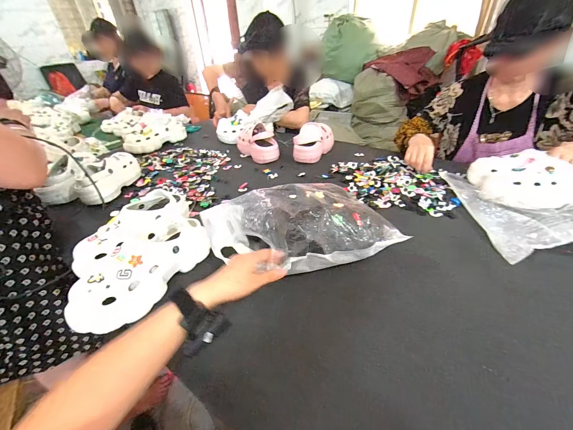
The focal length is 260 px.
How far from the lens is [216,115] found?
123.1 cm

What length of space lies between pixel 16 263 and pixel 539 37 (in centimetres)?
135.5

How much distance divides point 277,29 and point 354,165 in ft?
2.470

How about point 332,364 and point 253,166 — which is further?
point 253,166

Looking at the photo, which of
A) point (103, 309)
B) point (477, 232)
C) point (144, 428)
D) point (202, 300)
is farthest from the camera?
point (144, 428)

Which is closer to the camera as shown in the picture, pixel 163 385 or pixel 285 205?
pixel 285 205

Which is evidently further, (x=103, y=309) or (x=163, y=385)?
(x=163, y=385)

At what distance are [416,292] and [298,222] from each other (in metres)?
0.280

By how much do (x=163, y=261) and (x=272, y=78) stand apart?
1.120m

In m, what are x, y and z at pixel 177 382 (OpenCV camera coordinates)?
(-0.444, 0.685, 1.045)

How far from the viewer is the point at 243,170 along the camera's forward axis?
3.098ft

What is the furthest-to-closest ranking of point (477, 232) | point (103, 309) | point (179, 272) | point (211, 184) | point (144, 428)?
point (144, 428), point (211, 184), point (477, 232), point (179, 272), point (103, 309)

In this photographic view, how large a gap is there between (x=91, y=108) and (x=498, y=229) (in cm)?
268.4

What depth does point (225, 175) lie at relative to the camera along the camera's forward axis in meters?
0.913

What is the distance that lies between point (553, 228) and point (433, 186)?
293 mm

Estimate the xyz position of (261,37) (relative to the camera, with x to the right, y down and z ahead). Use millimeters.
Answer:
(-112, -796, 1147)

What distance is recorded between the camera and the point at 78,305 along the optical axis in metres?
0.427

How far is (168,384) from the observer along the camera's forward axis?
1.048m

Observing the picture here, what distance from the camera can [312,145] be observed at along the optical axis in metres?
0.922

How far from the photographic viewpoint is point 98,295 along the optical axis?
428mm

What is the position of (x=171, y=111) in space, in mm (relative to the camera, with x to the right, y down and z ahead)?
(-843, -762, 1878)

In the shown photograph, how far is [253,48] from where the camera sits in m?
1.174

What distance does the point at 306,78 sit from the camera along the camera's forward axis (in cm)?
129.7
